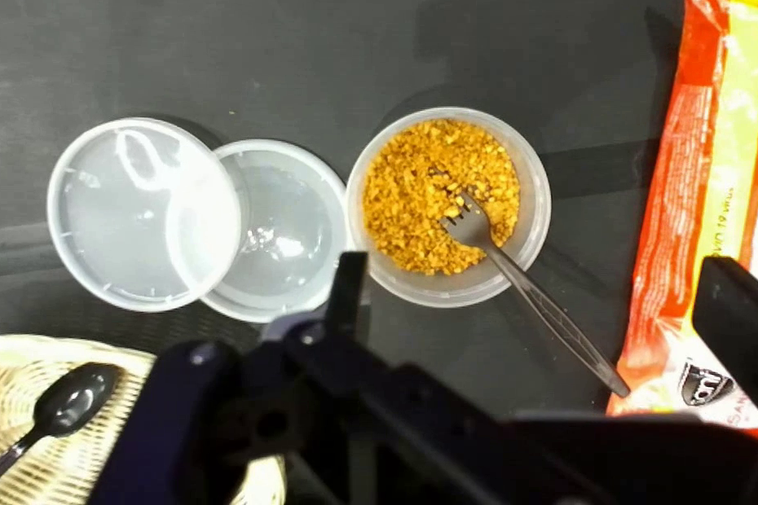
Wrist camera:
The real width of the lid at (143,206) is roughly 11.9cm.
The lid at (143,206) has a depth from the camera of 37.1cm.
